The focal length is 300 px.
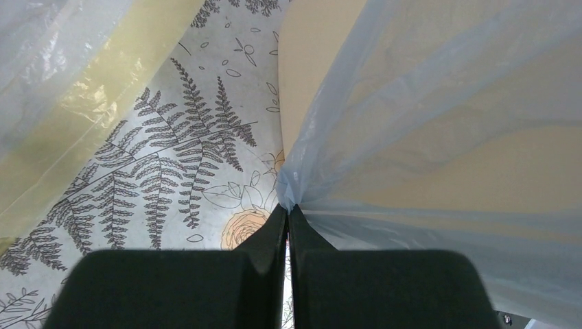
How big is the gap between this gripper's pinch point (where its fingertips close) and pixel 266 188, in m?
0.053

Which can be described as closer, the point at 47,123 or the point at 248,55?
the point at 47,123

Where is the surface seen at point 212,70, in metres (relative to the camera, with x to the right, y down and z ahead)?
(-0.050, -0.060, 0.182)

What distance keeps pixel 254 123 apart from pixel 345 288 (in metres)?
0.172

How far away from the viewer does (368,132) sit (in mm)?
177

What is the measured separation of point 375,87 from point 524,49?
8.3 cm

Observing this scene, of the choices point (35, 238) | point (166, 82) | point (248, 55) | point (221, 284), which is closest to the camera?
point (221, 284)

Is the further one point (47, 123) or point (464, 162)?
point (464, 162)

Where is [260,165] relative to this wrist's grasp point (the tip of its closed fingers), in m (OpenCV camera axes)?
(-0.019, -0.020, 0.048)

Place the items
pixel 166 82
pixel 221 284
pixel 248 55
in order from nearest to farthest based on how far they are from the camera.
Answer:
pixel 221 284
pixel 166 82
pixel 248 55

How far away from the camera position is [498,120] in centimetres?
17.3

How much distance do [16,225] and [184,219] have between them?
0.074 m

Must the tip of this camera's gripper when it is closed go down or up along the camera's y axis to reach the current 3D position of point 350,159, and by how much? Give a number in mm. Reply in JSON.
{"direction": "up", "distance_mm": 24}

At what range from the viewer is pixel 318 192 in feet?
0.521

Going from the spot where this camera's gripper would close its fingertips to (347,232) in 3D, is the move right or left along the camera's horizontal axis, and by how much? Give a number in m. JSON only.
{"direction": "right", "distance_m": 0.033}

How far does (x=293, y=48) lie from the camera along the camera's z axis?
0.199 metres

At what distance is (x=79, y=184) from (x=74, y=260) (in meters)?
0.037

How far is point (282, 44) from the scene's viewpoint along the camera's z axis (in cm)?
20.6

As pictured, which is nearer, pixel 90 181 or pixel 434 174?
pixel 90 181

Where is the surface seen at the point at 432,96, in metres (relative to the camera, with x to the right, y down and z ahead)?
(0.084, -0.043, 0.176)

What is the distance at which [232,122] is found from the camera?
188 mm

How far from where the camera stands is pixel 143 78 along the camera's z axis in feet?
0.522

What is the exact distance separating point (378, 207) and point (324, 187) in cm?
3.9

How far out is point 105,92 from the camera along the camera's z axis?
14.8 cm

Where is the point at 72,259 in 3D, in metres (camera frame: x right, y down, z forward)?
(-0.108, 0.045, 0.144)

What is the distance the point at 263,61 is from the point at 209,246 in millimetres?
126

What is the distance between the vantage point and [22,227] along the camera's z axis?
13.3 centimetres
